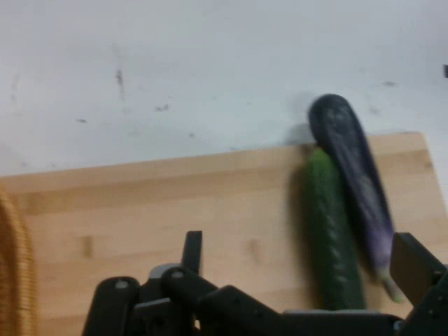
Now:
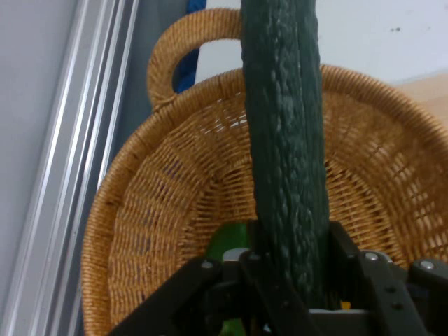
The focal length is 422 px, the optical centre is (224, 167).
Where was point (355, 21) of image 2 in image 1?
[49, 108]
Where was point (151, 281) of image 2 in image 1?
out of view
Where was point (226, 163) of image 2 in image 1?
out of view
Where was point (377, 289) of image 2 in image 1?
on the gripper
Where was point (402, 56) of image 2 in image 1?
[76, 146]
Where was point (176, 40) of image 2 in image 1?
out of view
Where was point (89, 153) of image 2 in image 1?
out of view
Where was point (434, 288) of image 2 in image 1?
out of view
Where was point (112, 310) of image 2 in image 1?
out of view
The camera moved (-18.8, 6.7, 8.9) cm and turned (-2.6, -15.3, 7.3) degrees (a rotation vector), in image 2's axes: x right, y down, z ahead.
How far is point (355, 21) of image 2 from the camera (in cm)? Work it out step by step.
Same point in image 1: (49, 108)
Lens distortion: small
Without the rotation = (49, 108) rotated by (2.6, 15.3, -7.3) degrees = (163, 108)
Disparity in x = 163 - 355 = -192 px
Pixels from centre = 163 - 224 = -61 px
Depth = (focal length * move right - pixels from centre * move ahead) / disparity = (422 * (-18.8) - (-61) * 8.9) / (-192) = (-7933.6 - (-542.9)) / (-192) = -7390.7 / (-192) = 38.5 cm
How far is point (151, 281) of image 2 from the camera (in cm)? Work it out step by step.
Same point in image 1: out of view, so can't triangulate
Depth: about 34.5 cm
